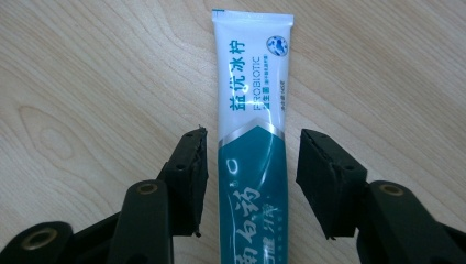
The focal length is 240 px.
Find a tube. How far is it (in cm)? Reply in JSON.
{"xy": [251, 33], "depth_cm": 12.6}
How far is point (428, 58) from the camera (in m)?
0.137
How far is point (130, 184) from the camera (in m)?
0.135
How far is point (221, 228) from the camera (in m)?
0.115
